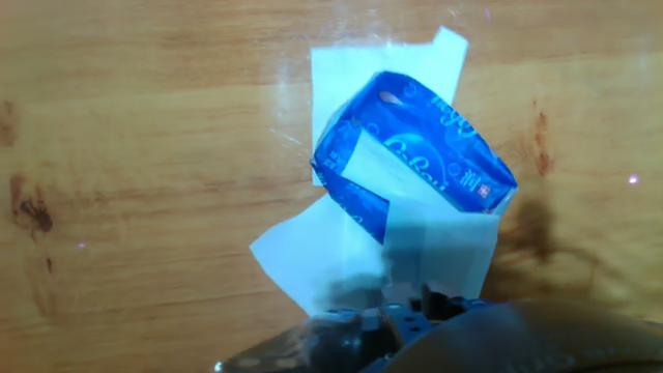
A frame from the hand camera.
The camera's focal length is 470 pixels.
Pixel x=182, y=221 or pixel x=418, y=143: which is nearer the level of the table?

pixel x=182, y=221

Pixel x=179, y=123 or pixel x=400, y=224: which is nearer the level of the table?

pixel x=179, y=123

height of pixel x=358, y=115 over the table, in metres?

0.04

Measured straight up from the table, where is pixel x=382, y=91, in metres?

0.04

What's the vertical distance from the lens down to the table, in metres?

0.40

